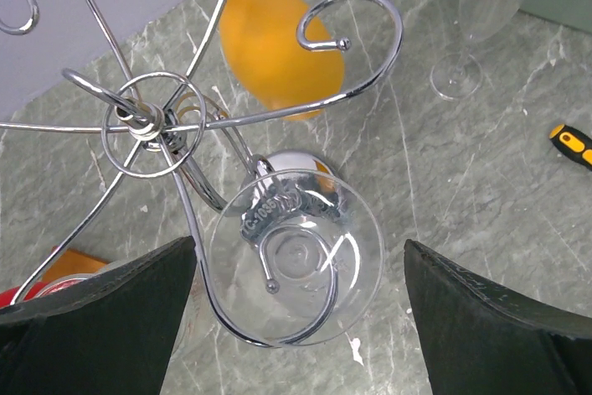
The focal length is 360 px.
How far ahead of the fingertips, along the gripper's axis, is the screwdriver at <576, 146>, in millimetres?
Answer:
Roughly 237 mm ahead of the tips.
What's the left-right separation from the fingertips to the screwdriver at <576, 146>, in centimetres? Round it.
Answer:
Looks like 31 cm to the right.
